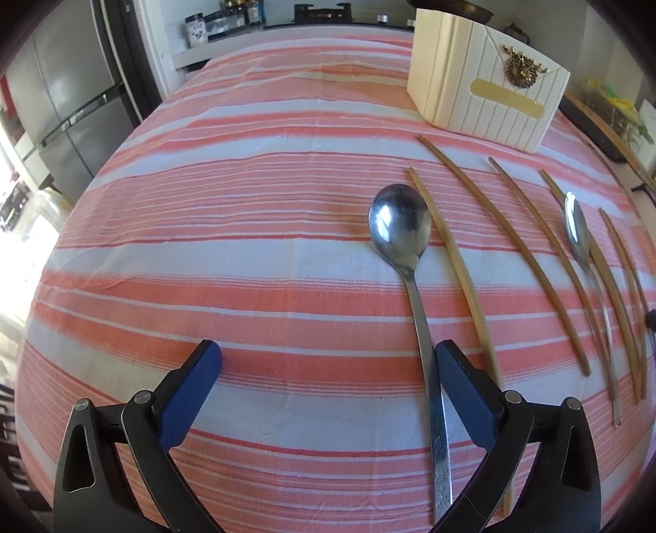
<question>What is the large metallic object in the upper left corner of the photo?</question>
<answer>It appears to be a silver refrigerator.</answer>
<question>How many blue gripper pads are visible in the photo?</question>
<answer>Two pads</answer>
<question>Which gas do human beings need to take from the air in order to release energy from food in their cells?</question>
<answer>Human beings need to take in oxygen.</answer>
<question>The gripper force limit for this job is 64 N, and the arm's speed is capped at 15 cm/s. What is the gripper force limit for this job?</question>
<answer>64 N</answer>
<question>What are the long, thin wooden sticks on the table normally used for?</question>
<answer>Picking up food</answer>
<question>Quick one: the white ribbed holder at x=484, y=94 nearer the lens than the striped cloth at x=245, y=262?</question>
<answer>Nope.</answer>
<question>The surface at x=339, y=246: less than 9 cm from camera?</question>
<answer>Nope.</answer>
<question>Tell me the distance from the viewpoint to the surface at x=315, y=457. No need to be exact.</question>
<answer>About 9 cm.</answer>
